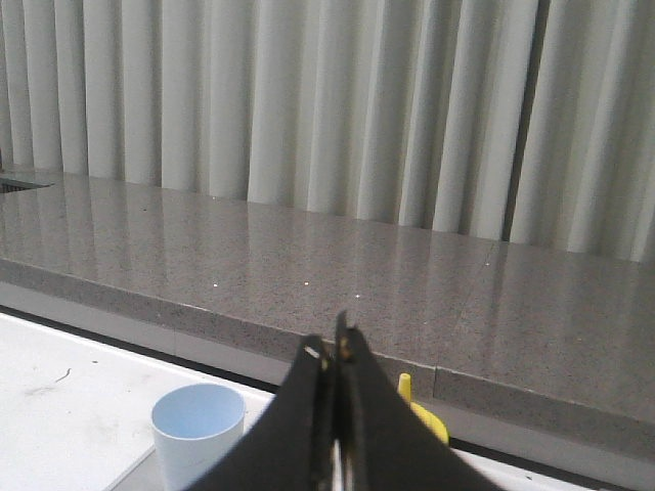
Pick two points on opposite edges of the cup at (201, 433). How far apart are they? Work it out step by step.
Actual size ~ 6.7 cm
Edges: (155, 443), (242, 426)
Size in the image = sqrt((242 - 155)**2 + (443 - 426)**2) = 89 px
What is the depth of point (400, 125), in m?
1.172
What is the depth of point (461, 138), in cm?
110.0
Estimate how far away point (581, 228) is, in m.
1.037
